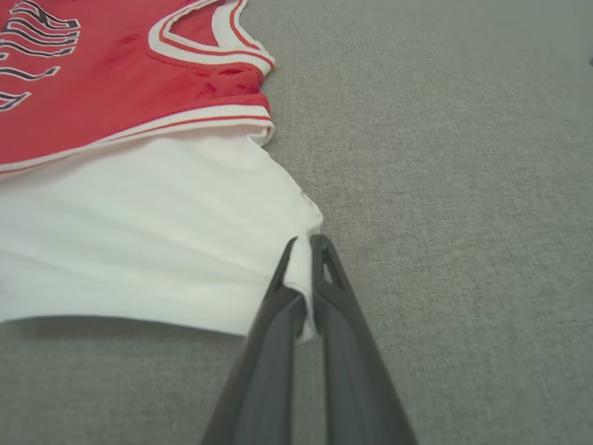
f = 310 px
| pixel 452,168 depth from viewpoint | 0.158 meters. |
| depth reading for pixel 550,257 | 0.132 meters. |
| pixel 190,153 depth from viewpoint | 0.152 meters. |
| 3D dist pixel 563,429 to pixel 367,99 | 0.177 meters. |
